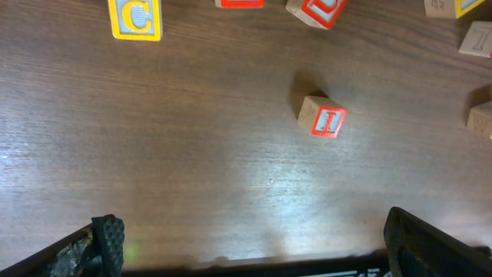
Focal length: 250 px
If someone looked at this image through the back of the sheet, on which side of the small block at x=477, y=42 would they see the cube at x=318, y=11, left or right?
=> right
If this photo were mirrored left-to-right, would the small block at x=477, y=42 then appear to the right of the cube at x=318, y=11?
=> no
